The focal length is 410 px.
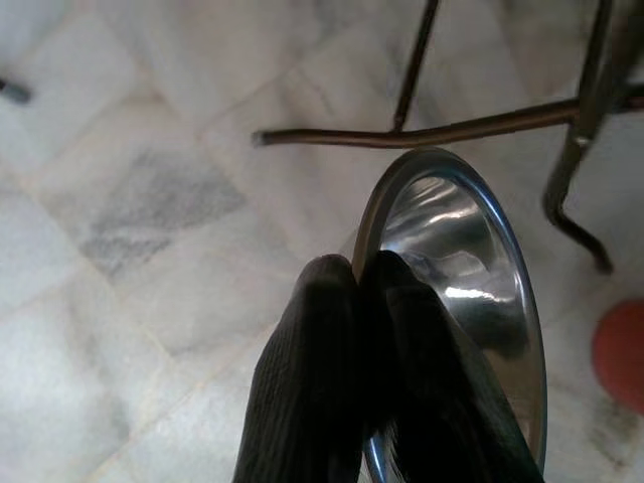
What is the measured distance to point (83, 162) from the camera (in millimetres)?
645

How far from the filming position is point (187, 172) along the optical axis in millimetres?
659

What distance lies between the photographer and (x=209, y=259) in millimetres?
651

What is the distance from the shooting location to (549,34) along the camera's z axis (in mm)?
818

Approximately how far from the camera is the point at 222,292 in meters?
0.65

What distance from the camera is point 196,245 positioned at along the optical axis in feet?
2.13

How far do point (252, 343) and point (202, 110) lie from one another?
0.39m

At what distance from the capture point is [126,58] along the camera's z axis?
66.9 centimetres

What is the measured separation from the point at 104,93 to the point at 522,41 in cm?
78.9

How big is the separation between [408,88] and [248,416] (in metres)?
0.58

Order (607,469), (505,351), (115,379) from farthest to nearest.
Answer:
1. (607,469)
2. (115,379)
3. (505,351)

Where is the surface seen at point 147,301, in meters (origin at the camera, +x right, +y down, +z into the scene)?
(-0.280, 0.093, 0.635)

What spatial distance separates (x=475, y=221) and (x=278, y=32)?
68.3 cm

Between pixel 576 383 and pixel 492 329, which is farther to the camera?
pixel 576 383

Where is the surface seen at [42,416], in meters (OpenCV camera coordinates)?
(-0.426, 0.262, 0.607)

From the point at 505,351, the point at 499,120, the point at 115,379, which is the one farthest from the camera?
the point at 115,379

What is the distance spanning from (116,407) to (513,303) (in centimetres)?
63.6

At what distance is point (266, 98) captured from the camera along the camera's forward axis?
27.19 inches

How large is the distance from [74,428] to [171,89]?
1.811 ft

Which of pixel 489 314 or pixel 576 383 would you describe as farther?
pixel 576 383

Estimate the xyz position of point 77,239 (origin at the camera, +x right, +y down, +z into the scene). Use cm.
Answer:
(-38.9, -0.3, 63.4)

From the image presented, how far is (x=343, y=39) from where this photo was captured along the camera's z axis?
0.75 metres
